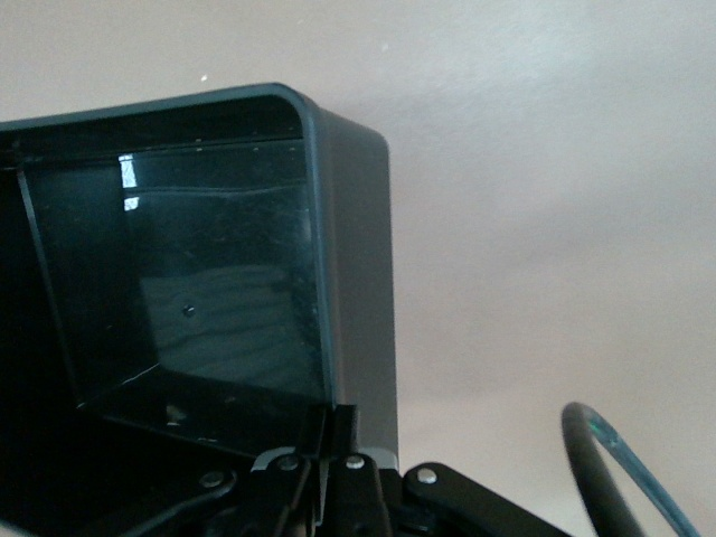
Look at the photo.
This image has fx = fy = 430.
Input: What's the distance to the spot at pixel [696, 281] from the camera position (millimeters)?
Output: about 369 mm
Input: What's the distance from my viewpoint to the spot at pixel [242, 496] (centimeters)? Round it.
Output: about 10 cm
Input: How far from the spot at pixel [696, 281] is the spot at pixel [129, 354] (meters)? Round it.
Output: about 0.48 m
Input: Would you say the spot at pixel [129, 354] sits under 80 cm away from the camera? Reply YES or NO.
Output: YES
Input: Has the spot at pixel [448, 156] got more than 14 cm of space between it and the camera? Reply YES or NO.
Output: YES
